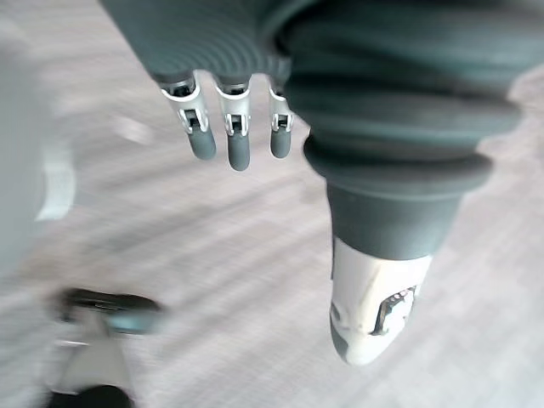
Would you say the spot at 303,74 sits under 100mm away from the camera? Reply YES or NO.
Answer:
YES
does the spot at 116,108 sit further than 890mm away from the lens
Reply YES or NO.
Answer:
NO
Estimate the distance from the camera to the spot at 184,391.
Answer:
594mm
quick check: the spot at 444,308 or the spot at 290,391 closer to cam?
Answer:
the spot at 290,391
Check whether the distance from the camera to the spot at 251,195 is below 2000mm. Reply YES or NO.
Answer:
YES
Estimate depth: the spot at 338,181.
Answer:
68mm
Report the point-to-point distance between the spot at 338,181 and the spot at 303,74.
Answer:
28mm
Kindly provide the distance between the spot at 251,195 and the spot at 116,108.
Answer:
355mm
